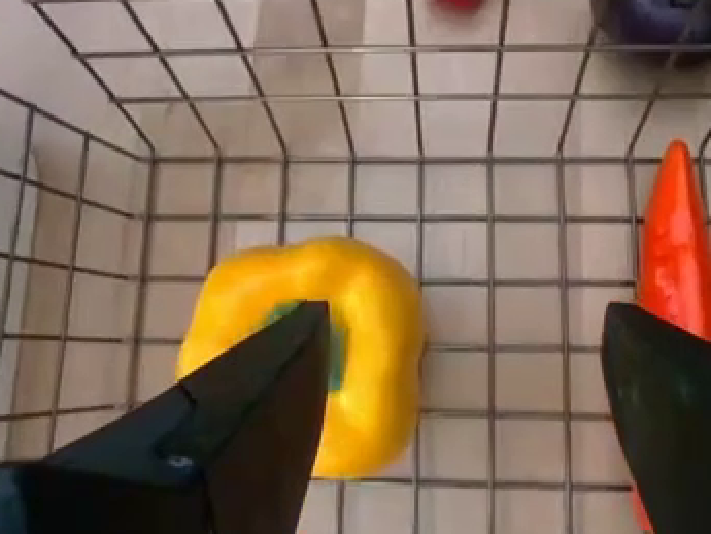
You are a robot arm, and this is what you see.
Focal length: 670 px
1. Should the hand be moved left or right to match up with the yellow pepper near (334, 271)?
left
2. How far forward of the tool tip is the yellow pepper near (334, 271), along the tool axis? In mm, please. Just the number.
84
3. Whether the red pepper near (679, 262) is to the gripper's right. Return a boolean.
true
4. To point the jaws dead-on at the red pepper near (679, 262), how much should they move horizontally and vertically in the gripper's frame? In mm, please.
85 to the right / 42 down
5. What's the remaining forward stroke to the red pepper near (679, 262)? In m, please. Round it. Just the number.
0.12
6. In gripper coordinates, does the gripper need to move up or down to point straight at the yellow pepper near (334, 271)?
down
